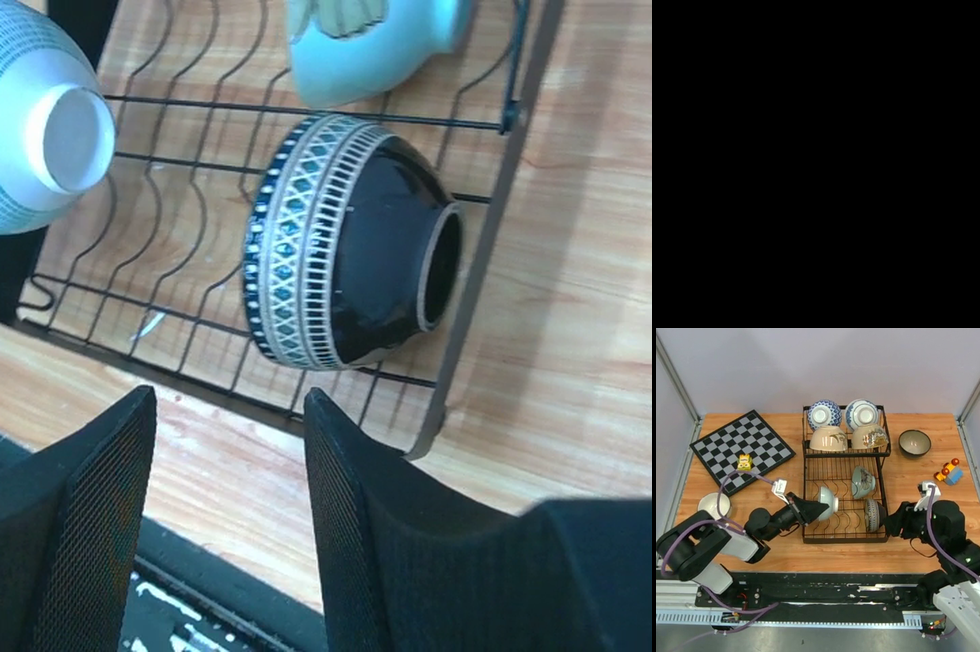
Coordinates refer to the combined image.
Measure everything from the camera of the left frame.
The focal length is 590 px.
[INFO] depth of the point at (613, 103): 29 centimetres
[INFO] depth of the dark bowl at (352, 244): 21 centimetres
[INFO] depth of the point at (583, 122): 30 centimetres
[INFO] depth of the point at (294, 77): 26 centimetres
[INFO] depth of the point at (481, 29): 32 centimetres
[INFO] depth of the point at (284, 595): 31 centimetres
